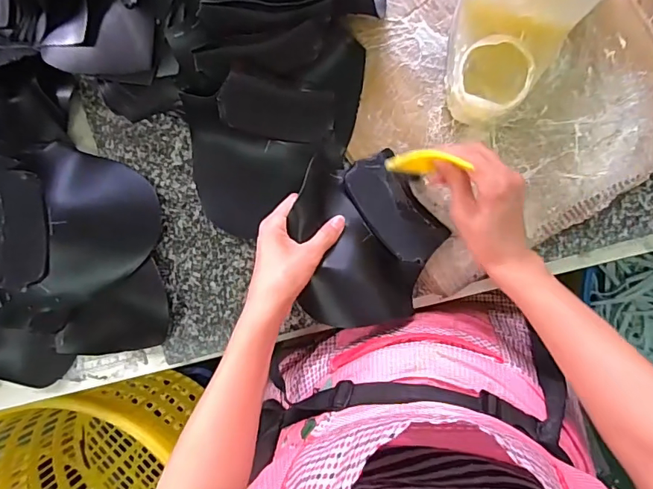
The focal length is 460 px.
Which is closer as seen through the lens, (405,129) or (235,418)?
(235,418)

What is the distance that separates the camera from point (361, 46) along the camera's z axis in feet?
1.639

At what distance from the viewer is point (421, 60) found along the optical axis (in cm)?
49.6

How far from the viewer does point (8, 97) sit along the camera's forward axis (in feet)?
1.779

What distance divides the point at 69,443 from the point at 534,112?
1063mm

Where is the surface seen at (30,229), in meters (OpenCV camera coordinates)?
(-0.324, -0.017, 0.508)

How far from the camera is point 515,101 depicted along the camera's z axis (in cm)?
44.7

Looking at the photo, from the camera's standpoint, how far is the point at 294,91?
49.3cm

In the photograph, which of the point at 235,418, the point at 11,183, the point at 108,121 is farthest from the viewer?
the point at 108,121

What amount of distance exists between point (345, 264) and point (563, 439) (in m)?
0.255

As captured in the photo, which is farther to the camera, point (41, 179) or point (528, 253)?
point (41, 179)

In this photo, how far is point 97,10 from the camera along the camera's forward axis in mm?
480

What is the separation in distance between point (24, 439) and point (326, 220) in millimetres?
757

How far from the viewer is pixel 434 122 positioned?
1.638 feet

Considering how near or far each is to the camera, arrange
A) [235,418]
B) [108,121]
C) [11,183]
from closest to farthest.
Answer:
[235,418] → [11,183] → [108,121]

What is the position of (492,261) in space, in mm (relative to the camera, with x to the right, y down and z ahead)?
(155, 16, 432)

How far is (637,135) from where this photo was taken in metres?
0.475

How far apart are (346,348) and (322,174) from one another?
0.611 feet

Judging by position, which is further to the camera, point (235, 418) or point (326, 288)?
point (326, 288)

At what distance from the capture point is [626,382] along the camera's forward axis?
0.368 meters

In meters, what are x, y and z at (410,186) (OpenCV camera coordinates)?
(0.092, -0.063, 0.507)

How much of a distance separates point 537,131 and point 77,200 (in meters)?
0.516

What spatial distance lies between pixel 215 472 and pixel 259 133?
335 mm
